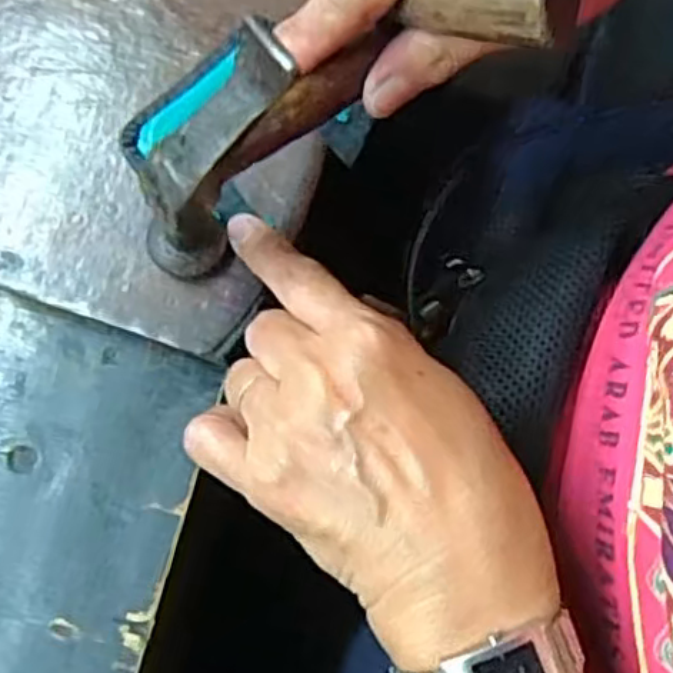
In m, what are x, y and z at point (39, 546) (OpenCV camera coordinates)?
(-0.111, 0.079, 0.320)

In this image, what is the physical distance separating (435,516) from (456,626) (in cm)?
3.1

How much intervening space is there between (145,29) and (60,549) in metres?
0.210

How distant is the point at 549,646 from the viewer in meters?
0.243

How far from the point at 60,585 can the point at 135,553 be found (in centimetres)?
2.9

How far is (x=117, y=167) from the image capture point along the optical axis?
0.335 m

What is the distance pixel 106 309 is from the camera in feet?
1.058

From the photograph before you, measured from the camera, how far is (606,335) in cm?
30.8

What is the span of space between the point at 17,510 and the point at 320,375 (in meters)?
0.143

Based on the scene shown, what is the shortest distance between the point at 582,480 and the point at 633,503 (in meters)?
0.027

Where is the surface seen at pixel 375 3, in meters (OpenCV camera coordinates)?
(0.012, -0.107, 0.268)

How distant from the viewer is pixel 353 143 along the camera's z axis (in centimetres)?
33.7

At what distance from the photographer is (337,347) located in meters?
0.263

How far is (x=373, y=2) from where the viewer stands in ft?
0.878

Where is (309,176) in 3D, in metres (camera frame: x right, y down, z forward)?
(-0.011, -0.064, 0.334)

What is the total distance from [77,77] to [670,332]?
0.249 m

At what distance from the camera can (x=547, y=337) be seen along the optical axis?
0.352m

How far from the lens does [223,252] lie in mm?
322
